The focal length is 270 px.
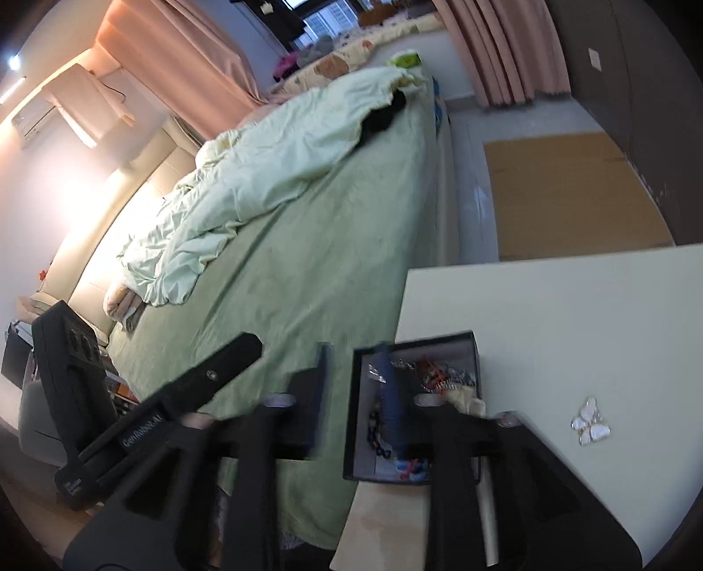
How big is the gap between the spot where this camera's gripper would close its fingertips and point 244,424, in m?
0.069

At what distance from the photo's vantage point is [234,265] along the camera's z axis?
2.014 ft

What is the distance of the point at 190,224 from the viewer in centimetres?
77.3

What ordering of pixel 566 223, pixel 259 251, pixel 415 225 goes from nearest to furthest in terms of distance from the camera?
pixel 415 225 < pixel 259 251 < pixel 566 223

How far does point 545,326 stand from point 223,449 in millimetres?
267

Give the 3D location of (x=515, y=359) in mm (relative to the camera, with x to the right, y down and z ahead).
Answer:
(151, 73, 211)

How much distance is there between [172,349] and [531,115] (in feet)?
6.041

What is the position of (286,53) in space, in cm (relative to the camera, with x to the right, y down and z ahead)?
(-64.2, -221.9, 186.7)

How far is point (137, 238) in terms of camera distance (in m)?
1.002

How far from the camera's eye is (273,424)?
0.232ft

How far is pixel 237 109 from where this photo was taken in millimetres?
1590

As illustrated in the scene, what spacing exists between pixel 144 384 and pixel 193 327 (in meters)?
0.319

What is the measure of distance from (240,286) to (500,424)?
550mm

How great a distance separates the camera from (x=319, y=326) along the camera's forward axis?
0.361m

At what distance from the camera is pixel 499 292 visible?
25.5 centimetres

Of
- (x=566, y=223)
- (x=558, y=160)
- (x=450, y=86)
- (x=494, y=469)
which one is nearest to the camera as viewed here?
(x=494, y=469)

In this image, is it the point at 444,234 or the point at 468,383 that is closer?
the point at 468,383

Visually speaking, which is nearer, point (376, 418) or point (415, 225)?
point (376, 418)

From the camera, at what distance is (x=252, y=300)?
0.483 meters

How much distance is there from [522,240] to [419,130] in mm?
478

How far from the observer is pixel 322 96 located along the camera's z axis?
0.940m

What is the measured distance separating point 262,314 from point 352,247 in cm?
18.7

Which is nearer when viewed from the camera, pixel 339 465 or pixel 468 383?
pixel 468 383

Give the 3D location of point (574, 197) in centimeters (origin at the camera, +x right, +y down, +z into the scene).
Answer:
(79.2, -30.0, 68.3)

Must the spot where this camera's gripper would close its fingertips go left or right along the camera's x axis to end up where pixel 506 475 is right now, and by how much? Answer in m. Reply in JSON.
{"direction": "right", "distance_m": 0.040}

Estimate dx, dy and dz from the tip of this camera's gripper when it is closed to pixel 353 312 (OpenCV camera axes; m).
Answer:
(0.001, 0.004, 0.217)

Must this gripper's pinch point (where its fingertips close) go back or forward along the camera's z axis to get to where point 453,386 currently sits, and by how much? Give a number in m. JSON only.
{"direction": "forward", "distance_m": 0.073}
